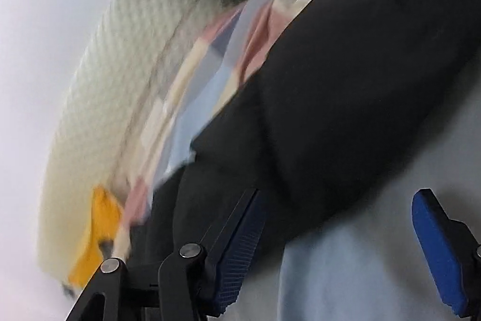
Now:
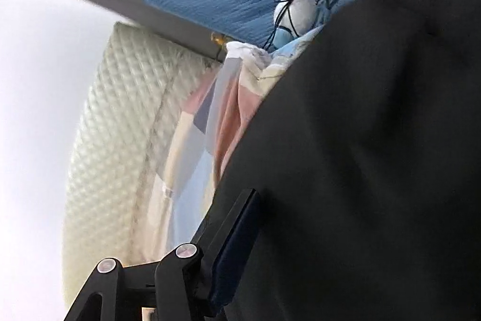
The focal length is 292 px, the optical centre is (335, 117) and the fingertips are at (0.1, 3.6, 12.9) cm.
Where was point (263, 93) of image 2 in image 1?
[296, 12]
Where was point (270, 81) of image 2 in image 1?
[303, 3]
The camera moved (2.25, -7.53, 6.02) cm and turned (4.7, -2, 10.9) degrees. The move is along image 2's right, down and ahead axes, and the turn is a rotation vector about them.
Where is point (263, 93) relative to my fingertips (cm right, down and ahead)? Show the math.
Same point in image 1: (296, 12)
Lens distortion: too large to triangulate
Estimated depth ~ 37.0 cm
Right of the camera ~ -9.3 cm
Down from the camera ~ -3.1 cm
Offset = (right, down, depth) - fingertips = (-9.3, -3.1, 37.0) - (0.1, 3.6, 12.9) = (-9.4, -6.7, 24.1) cm
Between the fingers? no
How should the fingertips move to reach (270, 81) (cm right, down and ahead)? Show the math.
Same point in image 1: (303, 3)
Lens distortion: too large to triangulate
Estimated depth ~ 36.5 cm
Right of the camera ~ -8.3 cm
Down from the camera ~ -4.6 cm
Offset = (right, down, depth) - fingertips = (-8.3, -4.6, 36.5) - (0.1, 3.6, 12.9) = (-8.4, -8.2, 23.6) cm
Between the fingers? no
